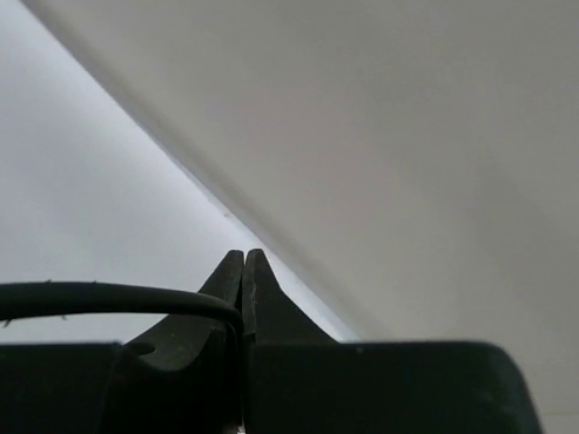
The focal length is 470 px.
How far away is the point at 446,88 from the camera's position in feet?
1.292

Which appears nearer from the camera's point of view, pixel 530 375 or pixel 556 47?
pixel 556 47

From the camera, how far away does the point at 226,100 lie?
19.63 inches

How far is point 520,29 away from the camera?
1.132ft

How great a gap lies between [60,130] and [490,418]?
0.533 m

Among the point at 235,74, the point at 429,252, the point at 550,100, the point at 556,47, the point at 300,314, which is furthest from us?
the point at 429,252

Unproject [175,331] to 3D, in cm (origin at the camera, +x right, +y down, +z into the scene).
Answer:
(-2.1, 2.1, 8.3)

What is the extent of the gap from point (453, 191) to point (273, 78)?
8.19 inches

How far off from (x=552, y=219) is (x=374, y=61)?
216 mm

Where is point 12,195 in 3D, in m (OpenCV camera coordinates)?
(-0.267, -0.021, 0.428)

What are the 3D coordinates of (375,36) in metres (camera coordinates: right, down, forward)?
(0.072, -0.152, 0.390)

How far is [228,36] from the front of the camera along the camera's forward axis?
1.466 ft

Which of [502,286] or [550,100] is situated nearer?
[550,100]

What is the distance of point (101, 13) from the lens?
49.3 centimetres

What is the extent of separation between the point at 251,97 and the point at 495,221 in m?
0.271

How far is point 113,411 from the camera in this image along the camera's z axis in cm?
3.2

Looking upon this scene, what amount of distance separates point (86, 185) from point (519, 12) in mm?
424

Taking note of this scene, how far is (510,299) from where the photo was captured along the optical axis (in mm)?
509

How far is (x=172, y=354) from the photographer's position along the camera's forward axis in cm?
7.0

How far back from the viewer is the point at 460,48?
36.9cm

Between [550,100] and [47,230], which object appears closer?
[550,100]

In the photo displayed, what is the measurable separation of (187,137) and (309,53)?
0.677 ft

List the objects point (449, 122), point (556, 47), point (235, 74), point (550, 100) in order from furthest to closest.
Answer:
point (235, 74) → point (449, 122) → point (550, 100) → point (556, 47)
